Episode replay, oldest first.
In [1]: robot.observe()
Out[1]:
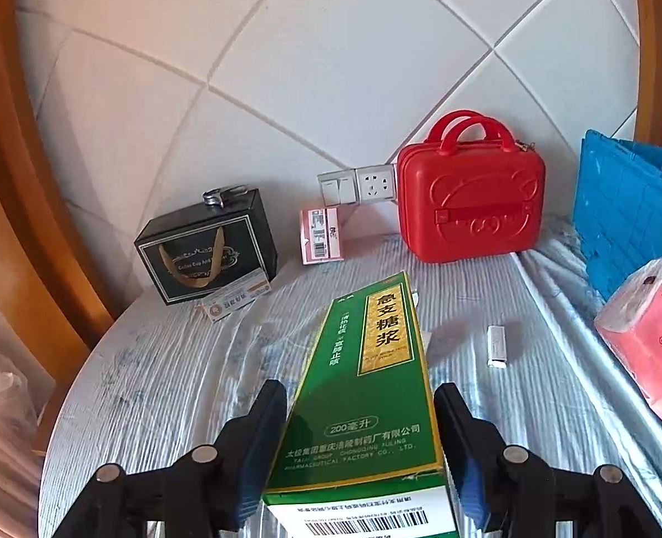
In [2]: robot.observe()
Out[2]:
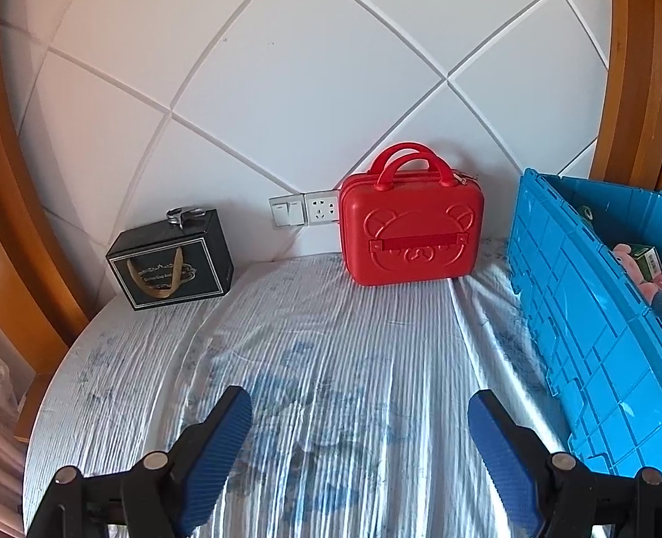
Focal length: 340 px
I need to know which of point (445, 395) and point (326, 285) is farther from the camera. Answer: Point (326, 285).
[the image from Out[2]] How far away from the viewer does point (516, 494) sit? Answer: 6.4 cm.
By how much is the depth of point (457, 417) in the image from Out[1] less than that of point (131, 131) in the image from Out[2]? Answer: 54.5 cm.
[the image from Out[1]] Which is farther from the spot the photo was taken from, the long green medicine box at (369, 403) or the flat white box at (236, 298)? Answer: The flat white box.
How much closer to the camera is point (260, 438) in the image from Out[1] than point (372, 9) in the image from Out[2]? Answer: 44.9 cm.
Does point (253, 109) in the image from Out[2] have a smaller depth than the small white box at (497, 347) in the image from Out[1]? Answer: Nope.
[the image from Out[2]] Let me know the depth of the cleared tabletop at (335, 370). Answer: 59.7 cm.
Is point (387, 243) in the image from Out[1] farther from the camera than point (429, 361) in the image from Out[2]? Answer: Yep.
